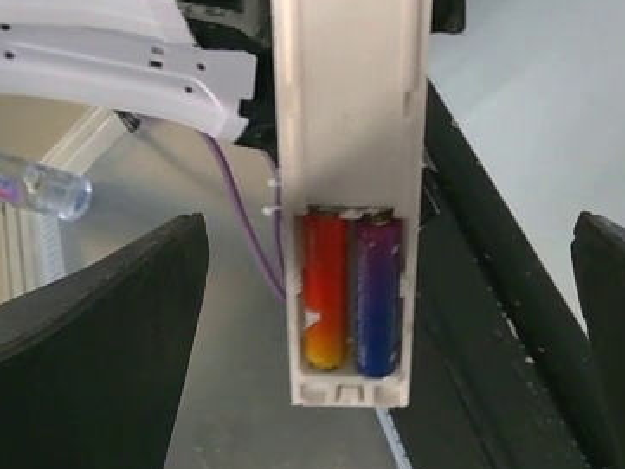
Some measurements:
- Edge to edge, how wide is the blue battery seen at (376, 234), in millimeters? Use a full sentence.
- The physical width of the blue battery seen at (376, 234) comes out to 10 millimeters.
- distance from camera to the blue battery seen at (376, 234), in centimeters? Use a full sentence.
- The depth of the blue battery seen at (376, 234) is 14.4 centimeters.
